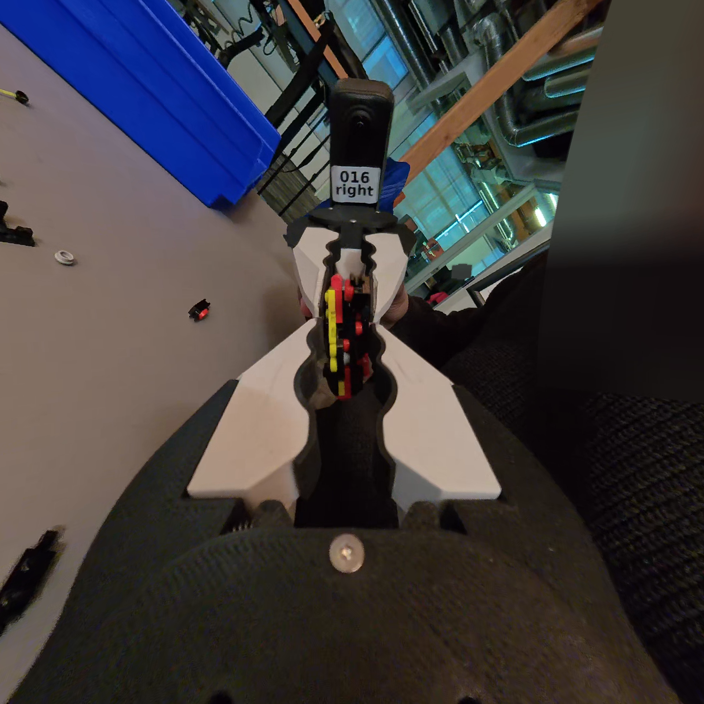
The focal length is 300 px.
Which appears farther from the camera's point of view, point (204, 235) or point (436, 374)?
point (204, 235)

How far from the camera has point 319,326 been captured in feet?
0.412

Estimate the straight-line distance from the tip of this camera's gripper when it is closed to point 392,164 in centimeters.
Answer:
174.5

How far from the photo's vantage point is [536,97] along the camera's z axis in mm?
2806

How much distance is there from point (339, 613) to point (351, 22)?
6.658 metres

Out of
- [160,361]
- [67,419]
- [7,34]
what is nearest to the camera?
[67,419]

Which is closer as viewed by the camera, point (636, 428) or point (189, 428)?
point (189, 428)

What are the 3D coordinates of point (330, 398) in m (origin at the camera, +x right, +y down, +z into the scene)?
(-0.021, 0.046, 0.293)

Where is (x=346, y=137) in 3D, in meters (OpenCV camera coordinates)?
(-0.004, -0.158, 0.217)

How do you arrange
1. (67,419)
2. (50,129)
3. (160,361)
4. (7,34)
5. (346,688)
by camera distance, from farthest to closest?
(7,34) → (50,129) → (160,361) → (67,419) → (346,688)

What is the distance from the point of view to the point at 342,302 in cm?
13.7

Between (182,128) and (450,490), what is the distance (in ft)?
1.312

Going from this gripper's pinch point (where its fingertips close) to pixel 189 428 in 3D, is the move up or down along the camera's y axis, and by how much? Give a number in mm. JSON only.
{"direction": "down", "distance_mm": 34}

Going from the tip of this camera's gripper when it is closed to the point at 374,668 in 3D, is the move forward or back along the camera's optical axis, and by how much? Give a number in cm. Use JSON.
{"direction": "back", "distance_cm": 11.4}

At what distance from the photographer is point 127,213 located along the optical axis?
0.772 ft

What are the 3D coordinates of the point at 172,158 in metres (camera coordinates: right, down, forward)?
(-0.193, -0.208, 0.318)

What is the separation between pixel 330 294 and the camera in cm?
13.5

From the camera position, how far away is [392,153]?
4.913 m

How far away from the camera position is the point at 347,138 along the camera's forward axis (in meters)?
0.218

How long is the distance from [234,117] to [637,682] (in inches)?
16.07

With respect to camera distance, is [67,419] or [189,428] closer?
[189,428]

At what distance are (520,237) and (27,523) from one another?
18.017 ft

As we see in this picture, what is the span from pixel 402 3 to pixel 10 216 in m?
5.914

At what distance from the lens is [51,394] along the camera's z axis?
0.127 m

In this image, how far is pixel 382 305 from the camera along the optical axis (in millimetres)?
149

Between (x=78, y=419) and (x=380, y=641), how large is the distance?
152mm

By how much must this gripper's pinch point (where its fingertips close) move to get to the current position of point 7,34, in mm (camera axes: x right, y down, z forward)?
(-294, -257, 100)
